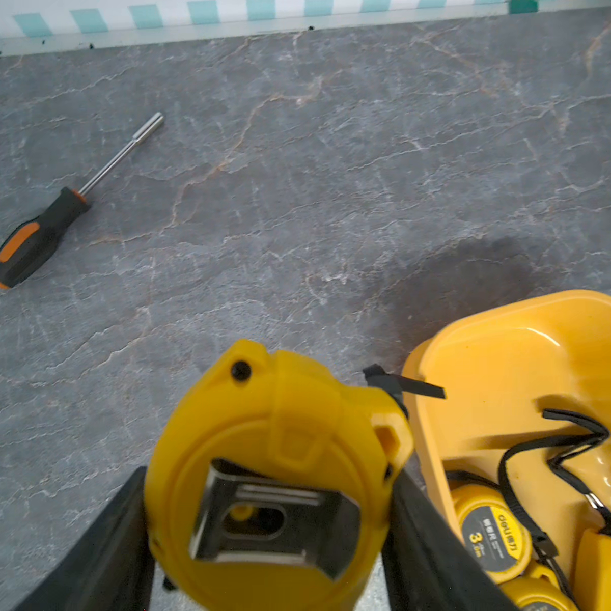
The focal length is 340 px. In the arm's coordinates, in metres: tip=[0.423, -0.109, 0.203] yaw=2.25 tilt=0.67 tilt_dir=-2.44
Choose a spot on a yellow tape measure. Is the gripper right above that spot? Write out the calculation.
Yellow tape measure: at (273, 418)
Going straight down, the gripper lands at: (264, 490)
Offset right in the picture ≈ 0.002 m
Offset up in the picture ≈ 0.022 m
Picture right, in the arm's axes = (cos(yaw), sin(yaw)) = (cos(2.25), sin(2.25)) = (-0.628, 0.778)
Picture up, in the arm's axes = (-sin(yaw), cos(yaw)) = (-0.778, -0.628)
Move = offset right × picture right + offset up × picture up = 0.002 × (-0.628, 0.778) + 0.022 × (-0.778, -0.628) = (-0.018, -0.012) m
Goal = tip + move = (0.423, -0.109) + (-0.018, -0.012) = (0.405, -0.121) m
Distance to move = √((-0.018)² + (-0.012)²) = 0.022 m
Lined up (within 0.02 m)? 0.022 ≥ 0.02, so no
